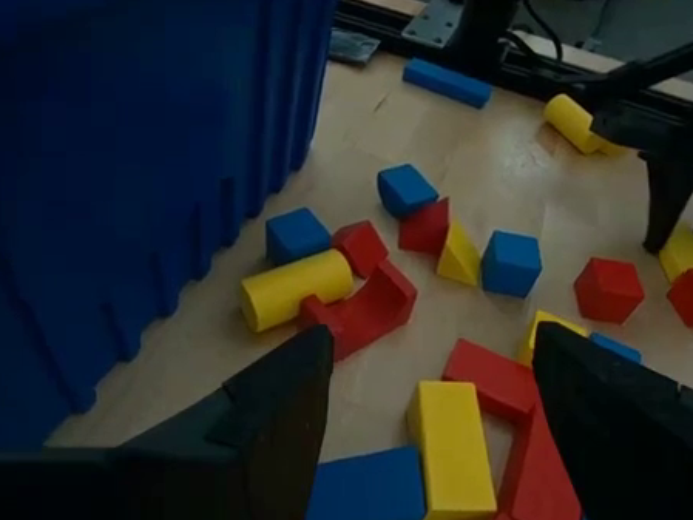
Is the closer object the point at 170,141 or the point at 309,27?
the point at 170,141

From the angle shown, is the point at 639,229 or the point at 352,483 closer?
the point at 352,483

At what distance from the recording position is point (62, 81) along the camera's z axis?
0.150m

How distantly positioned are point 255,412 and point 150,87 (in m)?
0.159

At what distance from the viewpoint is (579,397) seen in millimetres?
83

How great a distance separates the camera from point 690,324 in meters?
0.325

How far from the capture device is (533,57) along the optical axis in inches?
21.44

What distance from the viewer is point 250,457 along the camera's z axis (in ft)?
0.201

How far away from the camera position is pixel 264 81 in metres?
0.274

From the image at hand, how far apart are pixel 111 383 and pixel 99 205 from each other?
4.33 inches

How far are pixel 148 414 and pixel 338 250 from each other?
141 mm

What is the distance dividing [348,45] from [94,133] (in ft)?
1.375

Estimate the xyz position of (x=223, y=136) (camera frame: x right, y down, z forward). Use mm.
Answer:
(-62, -63, 261)

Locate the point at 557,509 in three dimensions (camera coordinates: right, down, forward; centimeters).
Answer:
(9.1, 10.8, 20.6)

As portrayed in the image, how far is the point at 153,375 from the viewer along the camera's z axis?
0.874 ft

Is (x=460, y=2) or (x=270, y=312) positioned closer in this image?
(x=270, y=312)

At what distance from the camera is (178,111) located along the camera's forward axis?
21.3 cm

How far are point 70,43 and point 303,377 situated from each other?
12.5 centimetres

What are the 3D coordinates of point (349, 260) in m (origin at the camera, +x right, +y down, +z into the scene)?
(0.003, 0.000, 0.320)

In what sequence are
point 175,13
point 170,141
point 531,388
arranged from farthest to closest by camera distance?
point 531,388
point 170,141
point 175,13

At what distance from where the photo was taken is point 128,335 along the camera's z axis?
0.827ft

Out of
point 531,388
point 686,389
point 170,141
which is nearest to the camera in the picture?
point 686,389

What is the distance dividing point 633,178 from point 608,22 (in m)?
2.955
